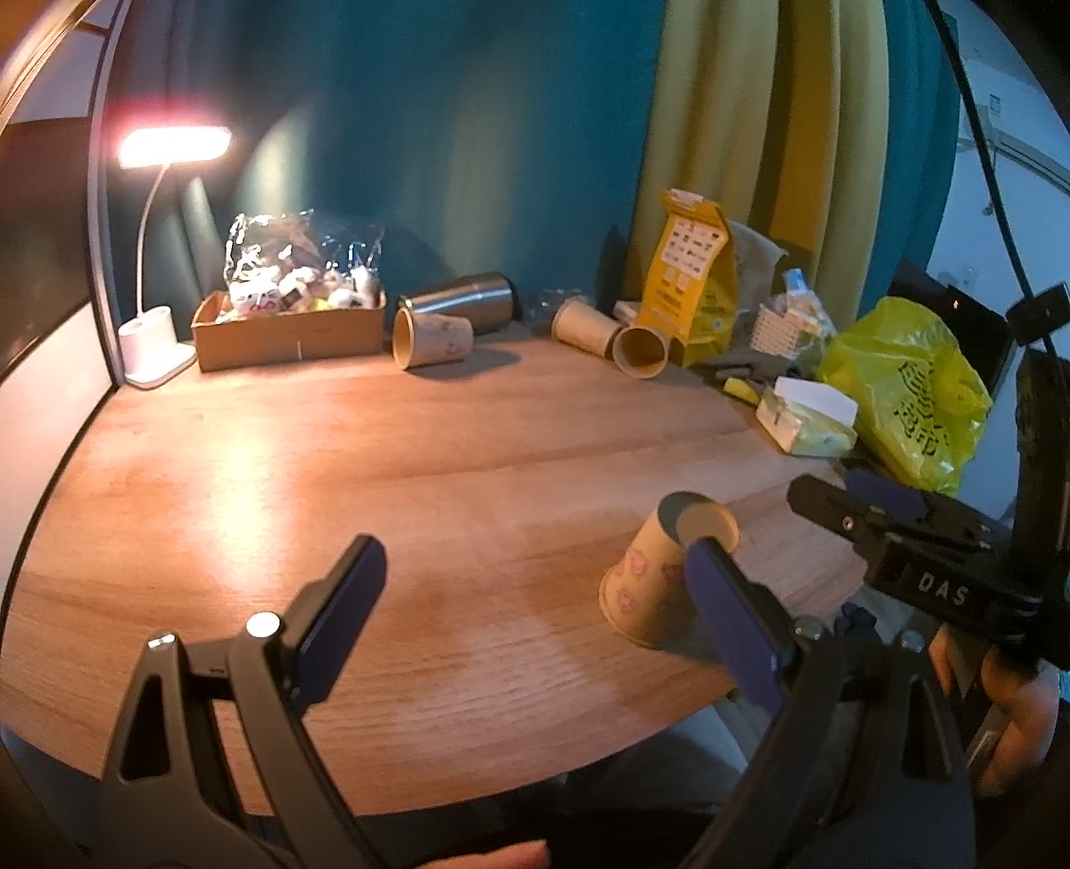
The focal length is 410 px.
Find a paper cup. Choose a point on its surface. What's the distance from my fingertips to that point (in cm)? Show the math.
Where the fingertips would meet: at (534, 541), depth ≈ 13.1 cm
Paper cup: at (425, 339), depth ≈ 44.4 cm
Forward = object depth − fingertip depth = 44.4 − 13.1 = 31.3 cm
Right of the fingertips ≈ -12.4 cm
Down from the fingertips ≈ -14.3 cm
Straight-line distance = √(forward² + right² + down²) = √(31.3² + (-12.4)² + (-14.3)²) = 36.6 cm
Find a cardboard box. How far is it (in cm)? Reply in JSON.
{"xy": [354, 330], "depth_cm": 46.0}
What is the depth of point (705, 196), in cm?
60.9
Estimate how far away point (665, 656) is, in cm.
22.5
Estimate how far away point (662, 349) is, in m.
0.526
